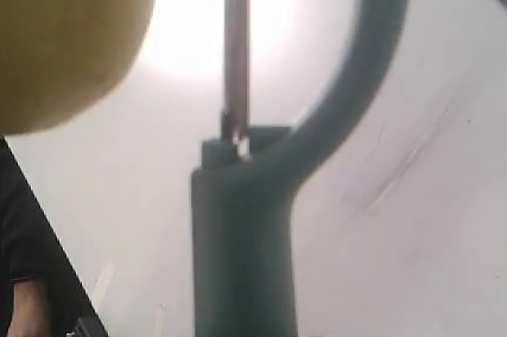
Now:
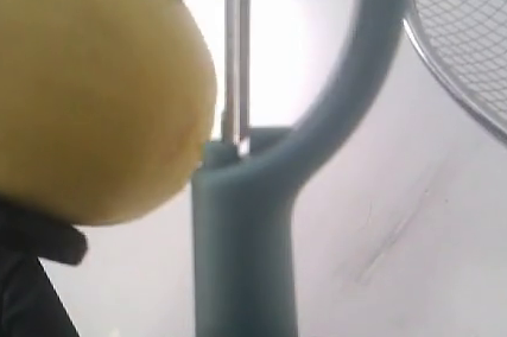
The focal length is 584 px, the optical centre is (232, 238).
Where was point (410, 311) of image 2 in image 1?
[422, 245]
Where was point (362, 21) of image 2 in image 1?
moved
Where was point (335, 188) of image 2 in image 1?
hidden
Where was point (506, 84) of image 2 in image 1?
out of view
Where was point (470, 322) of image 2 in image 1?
[491, 257]
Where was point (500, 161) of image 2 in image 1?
out of view
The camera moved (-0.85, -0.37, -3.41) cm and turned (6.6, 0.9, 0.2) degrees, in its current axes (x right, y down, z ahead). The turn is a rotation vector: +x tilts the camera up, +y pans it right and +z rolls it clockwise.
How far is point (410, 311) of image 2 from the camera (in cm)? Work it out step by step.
In image 1: (422, 245)
Lens distortion: small
With the camera's turn undone = (422, 245) rotated by (-6.6, -0.9, -0.2) degrees = (414, 312)
Disparity in x = 414 - 410 = 4 px, too small to triangulate
Depth ~ 29.8 cm
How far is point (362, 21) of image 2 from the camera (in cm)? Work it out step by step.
In image 1: it moved, so can't triangulate
Depth ~ 9.9 cm
